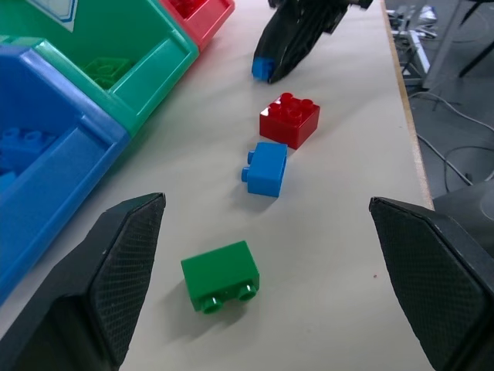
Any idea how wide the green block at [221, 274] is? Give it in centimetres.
3.1 cm
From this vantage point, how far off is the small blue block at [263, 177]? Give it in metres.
0.179 m
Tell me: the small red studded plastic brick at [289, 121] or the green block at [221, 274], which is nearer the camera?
the green block
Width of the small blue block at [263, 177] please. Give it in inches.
0.8 in
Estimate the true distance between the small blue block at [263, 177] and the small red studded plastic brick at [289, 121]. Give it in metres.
0.052 m
